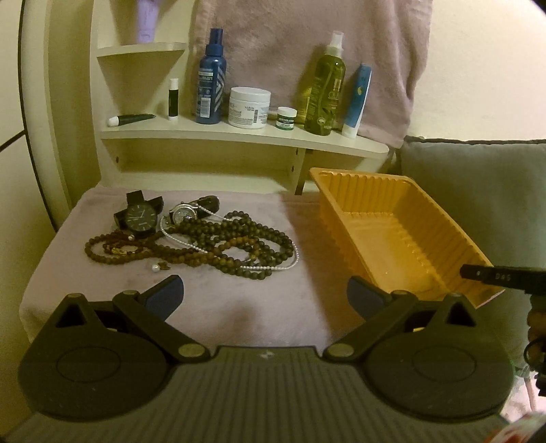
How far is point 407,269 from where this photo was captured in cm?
31.6

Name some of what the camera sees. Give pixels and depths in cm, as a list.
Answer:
- green bottle (324,89): 35.7 cm
- blue spray bottle (210,89): 33.4 cm
- cream shelf (239,136): 35.6 cm
- silver watch (186,213): 31.0 cm
- loose pearl earring (156,268): 24.9 cm
- black watch (138,218): 28.2 cm

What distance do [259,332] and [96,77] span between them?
392 mm

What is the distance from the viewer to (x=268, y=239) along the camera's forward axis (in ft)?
1.052

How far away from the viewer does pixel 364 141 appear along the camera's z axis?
1.413ft

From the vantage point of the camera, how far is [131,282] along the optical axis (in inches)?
9.14

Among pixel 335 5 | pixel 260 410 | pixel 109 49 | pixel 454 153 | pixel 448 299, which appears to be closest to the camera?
pixel 260 410

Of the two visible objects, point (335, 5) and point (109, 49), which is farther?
point (335, 5)

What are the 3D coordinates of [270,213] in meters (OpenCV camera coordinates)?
(0.005, -0.004, 0.367)

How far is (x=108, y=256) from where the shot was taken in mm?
250

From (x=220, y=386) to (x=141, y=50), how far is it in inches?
14.49

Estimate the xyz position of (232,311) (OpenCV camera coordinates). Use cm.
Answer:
(-3.3, 9.1, 23.0)

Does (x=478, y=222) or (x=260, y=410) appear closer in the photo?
(x=260, y=410)

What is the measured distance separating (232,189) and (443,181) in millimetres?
368

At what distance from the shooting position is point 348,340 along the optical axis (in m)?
0.063

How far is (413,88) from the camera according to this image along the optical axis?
39.6 centimetres

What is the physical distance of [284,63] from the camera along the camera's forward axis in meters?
0.362

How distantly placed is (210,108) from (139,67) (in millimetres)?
163
